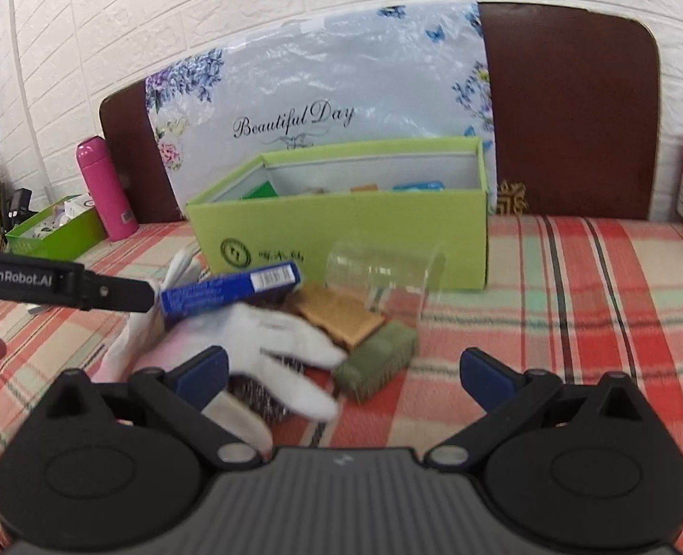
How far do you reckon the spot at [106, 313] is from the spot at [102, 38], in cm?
50.5 cm

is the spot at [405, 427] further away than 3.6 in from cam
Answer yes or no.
yes

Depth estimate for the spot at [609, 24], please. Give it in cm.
22.7 cm

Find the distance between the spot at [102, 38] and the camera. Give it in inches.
17.3 in

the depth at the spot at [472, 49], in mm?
305 mm

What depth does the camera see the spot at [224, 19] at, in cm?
38.0 cm

